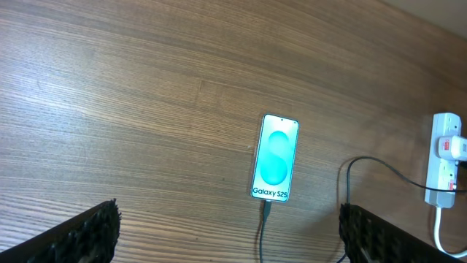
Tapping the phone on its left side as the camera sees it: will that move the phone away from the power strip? no
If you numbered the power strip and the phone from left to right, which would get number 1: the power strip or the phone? the phone
